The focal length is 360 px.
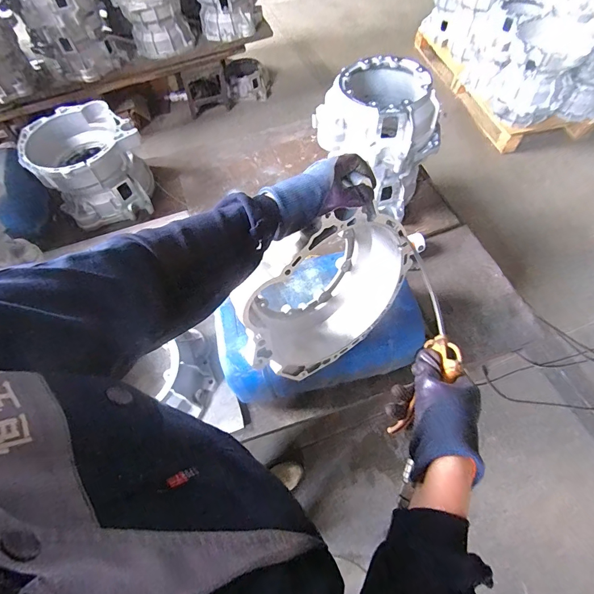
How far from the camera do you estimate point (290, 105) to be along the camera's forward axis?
2.339 m

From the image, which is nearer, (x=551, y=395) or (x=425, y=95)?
(x=425, y=95)

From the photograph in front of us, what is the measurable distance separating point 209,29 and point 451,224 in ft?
5.955

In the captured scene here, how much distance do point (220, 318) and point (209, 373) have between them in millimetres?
248

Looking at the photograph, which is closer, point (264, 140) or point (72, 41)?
point (264, 140)

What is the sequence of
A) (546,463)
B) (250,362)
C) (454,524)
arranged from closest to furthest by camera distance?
(454,524)
(250,362)
(546,463)

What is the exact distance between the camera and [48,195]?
1.365 m

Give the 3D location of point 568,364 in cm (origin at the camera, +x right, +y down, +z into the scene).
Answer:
(103.3, 25.6, 135.7)

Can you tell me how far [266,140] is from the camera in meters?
1.494

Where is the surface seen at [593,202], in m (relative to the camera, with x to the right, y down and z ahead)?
(1.405, -0.449, 1.691)

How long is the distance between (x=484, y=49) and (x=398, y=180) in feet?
4.329

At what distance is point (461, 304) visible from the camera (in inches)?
40.63

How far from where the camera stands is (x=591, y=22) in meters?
1.574

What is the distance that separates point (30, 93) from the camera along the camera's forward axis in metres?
1.823

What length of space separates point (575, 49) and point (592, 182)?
603 mm

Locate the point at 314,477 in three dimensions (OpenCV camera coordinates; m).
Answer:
(0.063, 0.639, 1.259)

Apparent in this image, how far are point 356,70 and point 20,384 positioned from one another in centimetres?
115.0

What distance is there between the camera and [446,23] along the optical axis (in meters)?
2.122

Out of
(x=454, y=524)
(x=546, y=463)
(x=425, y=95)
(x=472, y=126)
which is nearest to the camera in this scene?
(x=454, y=524)

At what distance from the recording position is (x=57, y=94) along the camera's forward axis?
6.383 feet

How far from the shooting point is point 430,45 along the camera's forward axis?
226.2 cm

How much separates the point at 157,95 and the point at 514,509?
282.6cm

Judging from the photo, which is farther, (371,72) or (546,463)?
(546,463)
